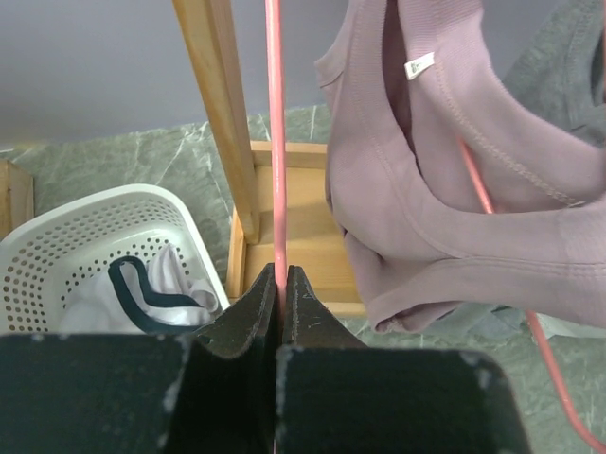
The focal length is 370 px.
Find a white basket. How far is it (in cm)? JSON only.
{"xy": [70, 243], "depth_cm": 48.2}
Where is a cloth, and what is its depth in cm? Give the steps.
Location: (131, 298)
Opposite edges: (77, 288), (212, 288)
Apparent span = 212 − 77 = 135 px
Real span ≈ 15.5 cm
Depth = focal length × real span / apparent span = 370 × 15.5 / 135 = 42.5 cm
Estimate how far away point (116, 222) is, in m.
0.491
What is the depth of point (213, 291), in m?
0.424
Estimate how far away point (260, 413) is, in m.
0.069
